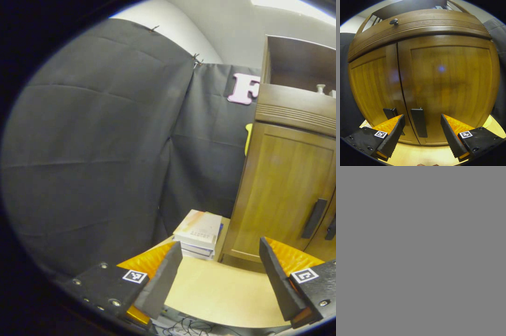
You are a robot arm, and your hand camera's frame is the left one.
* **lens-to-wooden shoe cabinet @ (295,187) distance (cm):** 28.7
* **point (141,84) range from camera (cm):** 69.5
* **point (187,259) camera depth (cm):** 51.1
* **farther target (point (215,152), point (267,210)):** point (215,152)
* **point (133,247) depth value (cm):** 81.1
